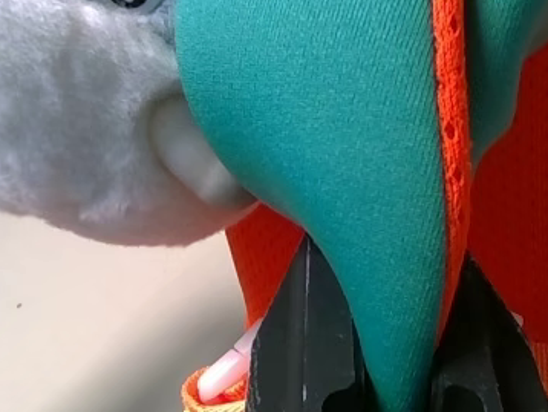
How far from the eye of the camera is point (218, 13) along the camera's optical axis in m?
0.08

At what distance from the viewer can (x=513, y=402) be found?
0.238 ft

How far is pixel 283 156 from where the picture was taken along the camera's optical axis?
0.08 m

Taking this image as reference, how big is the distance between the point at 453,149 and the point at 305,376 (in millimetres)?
34

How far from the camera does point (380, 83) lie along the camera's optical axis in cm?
6.9

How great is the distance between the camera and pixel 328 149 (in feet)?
0.24

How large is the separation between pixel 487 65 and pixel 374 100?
1.5 centimetres

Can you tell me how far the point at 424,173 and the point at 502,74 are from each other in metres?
0.02

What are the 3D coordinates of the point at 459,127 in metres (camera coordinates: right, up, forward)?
(0.022, 0.009, 0.069)

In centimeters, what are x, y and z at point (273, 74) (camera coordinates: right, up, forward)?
(0.0, 1.7, 7.7)

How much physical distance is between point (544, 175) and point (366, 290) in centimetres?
7.2

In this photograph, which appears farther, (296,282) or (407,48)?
(296,282)

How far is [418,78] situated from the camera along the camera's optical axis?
2.67 inches

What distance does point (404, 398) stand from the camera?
78 mm

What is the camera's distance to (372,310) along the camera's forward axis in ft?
0.25

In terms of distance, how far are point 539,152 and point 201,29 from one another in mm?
82

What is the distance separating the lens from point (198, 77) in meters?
0.08

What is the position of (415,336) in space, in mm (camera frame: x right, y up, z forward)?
(18, -16, 75)

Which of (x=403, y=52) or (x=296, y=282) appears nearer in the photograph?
(x=403, y=52)

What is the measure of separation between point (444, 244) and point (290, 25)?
0.03 metres
